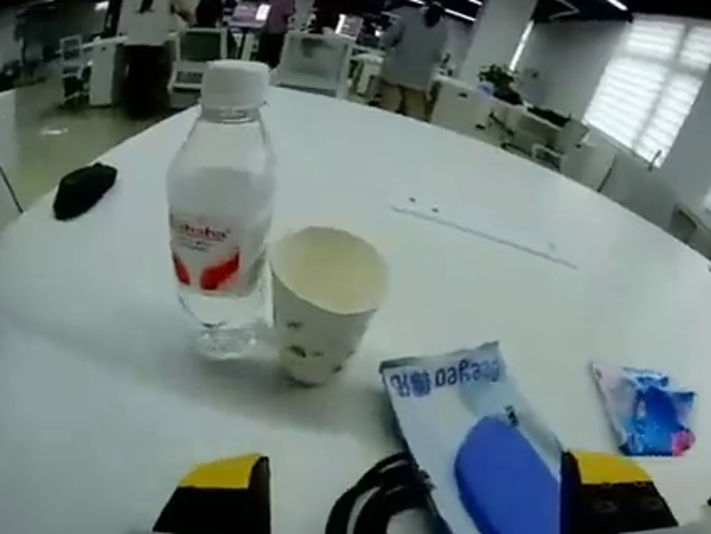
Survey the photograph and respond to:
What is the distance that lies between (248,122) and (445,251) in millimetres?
292

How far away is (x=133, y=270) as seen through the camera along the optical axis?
269 mm

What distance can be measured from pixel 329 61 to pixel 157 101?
1.640 m

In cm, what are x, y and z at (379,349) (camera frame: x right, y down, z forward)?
(1.8, 6.1, 26.1)

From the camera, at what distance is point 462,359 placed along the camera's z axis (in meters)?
0.231

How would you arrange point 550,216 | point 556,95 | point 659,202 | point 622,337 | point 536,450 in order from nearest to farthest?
point 536,450 < point 622,337 < point 550,216 < point 659,202 < point 556,95

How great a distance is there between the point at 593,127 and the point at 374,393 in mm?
4523

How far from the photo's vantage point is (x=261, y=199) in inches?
6.66

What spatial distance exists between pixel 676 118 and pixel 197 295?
376.1cm

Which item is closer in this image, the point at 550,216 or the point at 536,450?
the point at 536,450

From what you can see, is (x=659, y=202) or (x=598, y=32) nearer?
(x=659, y=202)

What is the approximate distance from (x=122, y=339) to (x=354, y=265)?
178 mm

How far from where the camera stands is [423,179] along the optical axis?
557mm

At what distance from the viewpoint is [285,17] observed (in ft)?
8.984

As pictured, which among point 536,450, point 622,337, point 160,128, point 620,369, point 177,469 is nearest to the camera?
point 177,469

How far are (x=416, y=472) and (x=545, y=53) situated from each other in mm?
6665

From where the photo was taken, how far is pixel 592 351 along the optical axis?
310mm

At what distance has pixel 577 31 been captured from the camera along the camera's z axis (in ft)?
12.369

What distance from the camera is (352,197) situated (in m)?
0.447

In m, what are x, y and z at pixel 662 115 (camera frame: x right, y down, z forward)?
(2.821, -1.590, 2.229)

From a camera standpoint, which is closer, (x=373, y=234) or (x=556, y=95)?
(x=373, y=234)

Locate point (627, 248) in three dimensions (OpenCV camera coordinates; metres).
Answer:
(0.587, -0.056, 0.614)

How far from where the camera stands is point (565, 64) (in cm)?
403.1
